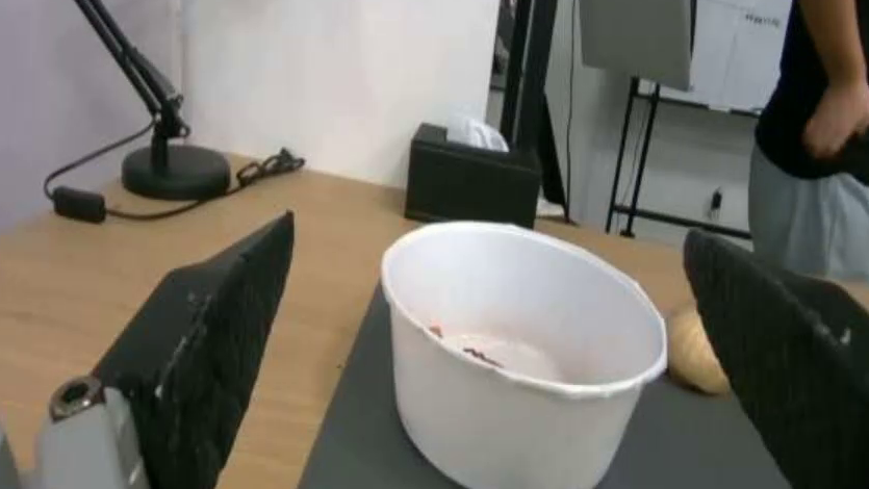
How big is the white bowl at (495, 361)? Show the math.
True span ~ 21.1 cm
Endpoints: (436, 466), (564, 242)
Span in pixels = sqrt((564 - 436)**2 + (466 - 242)**2) = 258 px
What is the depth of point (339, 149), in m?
0.860
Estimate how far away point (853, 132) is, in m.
1.058
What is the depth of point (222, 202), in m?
0.695
